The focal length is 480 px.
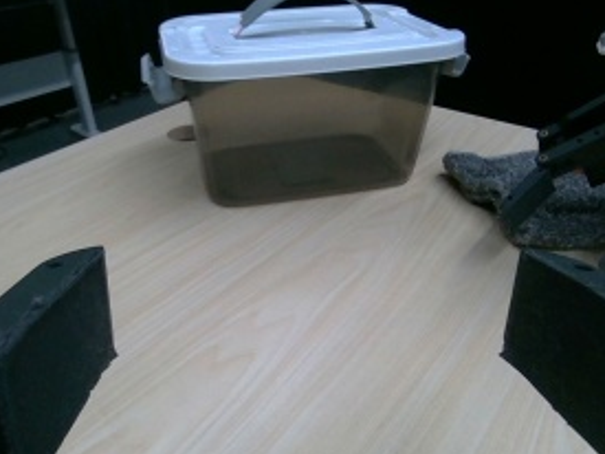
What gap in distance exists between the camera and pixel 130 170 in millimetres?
481

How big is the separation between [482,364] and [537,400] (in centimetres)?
3.2

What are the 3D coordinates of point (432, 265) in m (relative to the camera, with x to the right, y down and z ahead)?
(0.096, 0.029, 0.363)

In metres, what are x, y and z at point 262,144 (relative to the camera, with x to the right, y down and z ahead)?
(-0.033, -0.068, 0.392)

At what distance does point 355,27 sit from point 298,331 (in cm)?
27.2

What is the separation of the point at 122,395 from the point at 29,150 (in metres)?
2.160

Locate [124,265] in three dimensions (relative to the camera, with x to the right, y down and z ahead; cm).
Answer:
(-13.7, 2.9, 35.6)

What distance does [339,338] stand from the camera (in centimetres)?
30.0

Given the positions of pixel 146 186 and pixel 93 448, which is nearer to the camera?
pixel 93 448

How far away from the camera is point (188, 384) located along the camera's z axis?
0.268 m

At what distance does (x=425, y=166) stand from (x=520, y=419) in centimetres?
28.7

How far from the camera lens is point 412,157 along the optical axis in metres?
0.444

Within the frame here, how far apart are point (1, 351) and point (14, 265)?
349 millimetres

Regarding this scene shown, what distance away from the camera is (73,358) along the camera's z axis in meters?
0.077

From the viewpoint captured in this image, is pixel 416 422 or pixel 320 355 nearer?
pixel 416 422

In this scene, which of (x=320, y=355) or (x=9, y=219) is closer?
(x=320, y=355)

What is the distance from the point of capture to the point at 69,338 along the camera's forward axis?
7.5 centimetres

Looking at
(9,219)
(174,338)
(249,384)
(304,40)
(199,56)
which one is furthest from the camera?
(9,219)

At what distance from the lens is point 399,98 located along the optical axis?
0.398 metres

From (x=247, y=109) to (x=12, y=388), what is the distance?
1.079ft

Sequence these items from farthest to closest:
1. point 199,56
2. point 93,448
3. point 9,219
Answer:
point 9,219 → point 199,56 → point 93,448

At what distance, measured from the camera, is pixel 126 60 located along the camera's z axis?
244.6 cm

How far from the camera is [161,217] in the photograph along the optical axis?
16.13 inches
